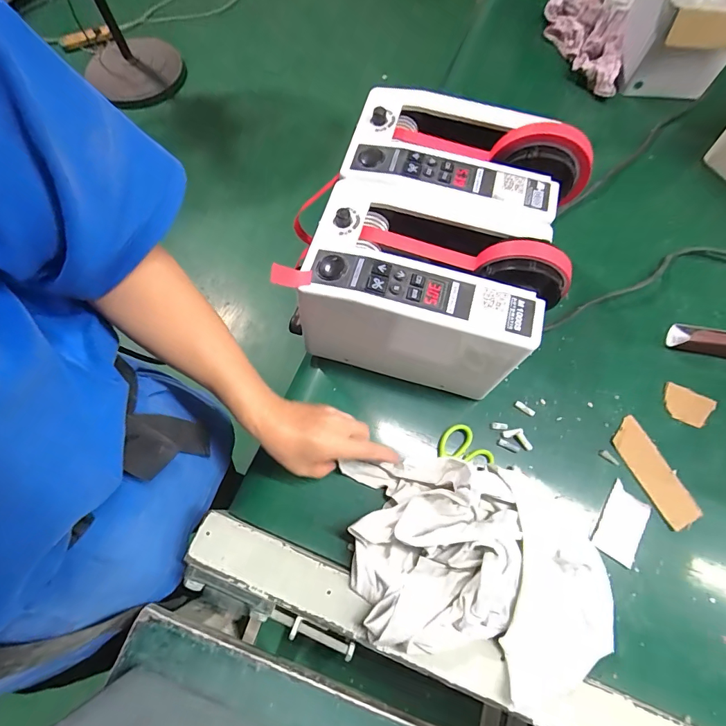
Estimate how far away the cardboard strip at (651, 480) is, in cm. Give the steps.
Edge pixels: (619, 426), (690, 525)
True size ~ 13.1 cm
Size in pixels = sqrt((690 - 619)**2 + (525 - 426)**2) = 122 px
Focal length ~ 400 px
Depth = focal length * true size / size in pixels = 400 * 13.1 / 122 = 43.0 cm
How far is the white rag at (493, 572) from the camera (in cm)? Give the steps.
Edge pixels: (351, 587), (611, 587)
True size ~ 23.2 cm
Size in pixels = 611 - 351 = 260 px
Depth = focal length * true size / size in pixels = 400 * 23.2 / 260 = 35.7 cm
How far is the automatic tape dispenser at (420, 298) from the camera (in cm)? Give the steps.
Edge pixels: (272, 264), (542, 338)
True size ~ 28.7 cm
Size in pixels = sqrt((542 - 272)**2 + (338 - 264)**2) = 280 px
Depth = focal length * true size / size in pixels = 400 * 28.7 / 280 = 41.0 cm
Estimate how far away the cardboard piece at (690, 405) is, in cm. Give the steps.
Edge pixels: (664, 388), (714, 410)
True size ~ 6.3 cm
Size in pixels = sqrt((714 - 664)**2 + (410 - 388)**2) = 55 px
Depth = focal length * true size / size in pixels = 400 * 6.3 / 55 = 45.8 cm
